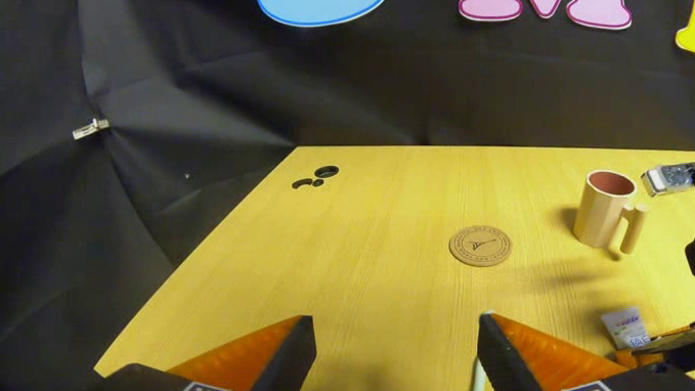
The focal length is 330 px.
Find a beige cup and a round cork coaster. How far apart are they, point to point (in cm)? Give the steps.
Beige cup: pixel (609, 206), depth ≈ 37.3 cm
Round cork coaster: pixel (482, 244), depth ≈ 45.0 cm
Gap in the image plane ≈ 17.4 cm
Depth gap = 45.0 − 37.3 = 7.7 cm
Distance = √(gap in the image plane² + depth gap²) = √(17.4² + 7.7²) = 19.0 cm
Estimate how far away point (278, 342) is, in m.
0.118
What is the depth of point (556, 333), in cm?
29.4
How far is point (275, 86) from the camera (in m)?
0.653
